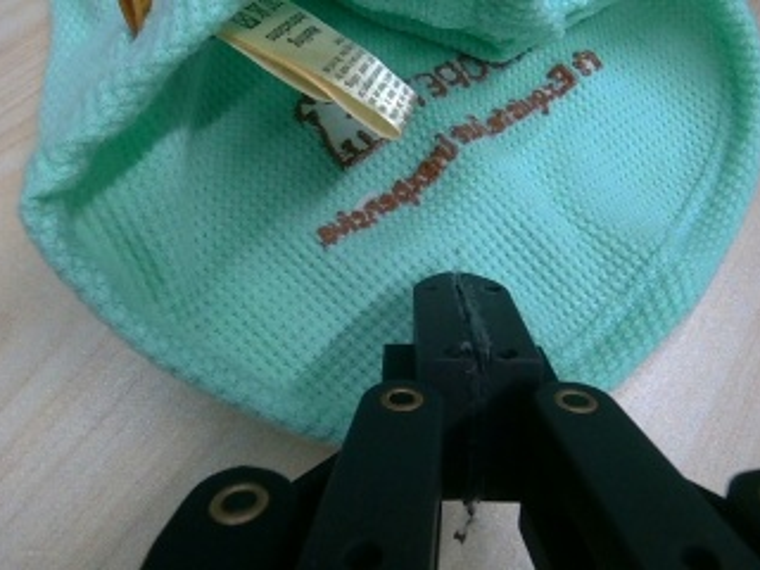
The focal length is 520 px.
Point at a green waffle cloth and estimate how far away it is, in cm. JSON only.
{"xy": [245, 229], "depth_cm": 9.6}
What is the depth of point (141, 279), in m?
0.09
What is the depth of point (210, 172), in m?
0.10
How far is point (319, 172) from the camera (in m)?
0.10
